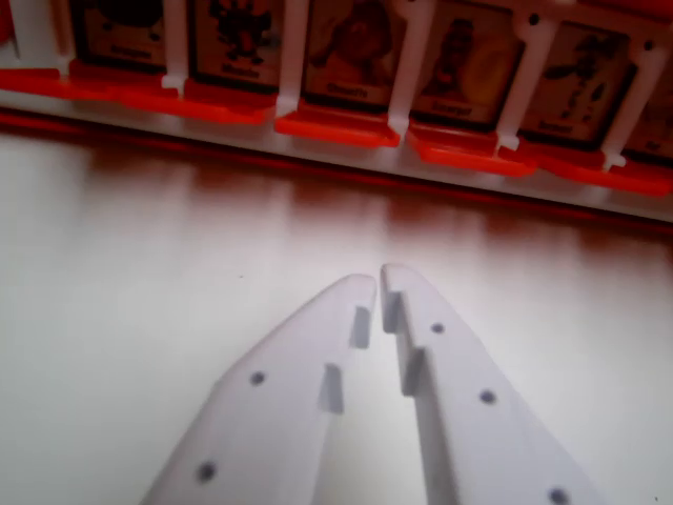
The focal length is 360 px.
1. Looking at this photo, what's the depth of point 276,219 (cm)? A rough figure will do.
Seen from the camera, point 276,219 lies at a depth of 11cm.
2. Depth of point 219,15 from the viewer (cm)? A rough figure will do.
Judging by eye, point 219,15 is 10cm from the camera.
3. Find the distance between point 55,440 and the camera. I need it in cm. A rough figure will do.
The camera sees point 55,440 at a depth of 9cm.
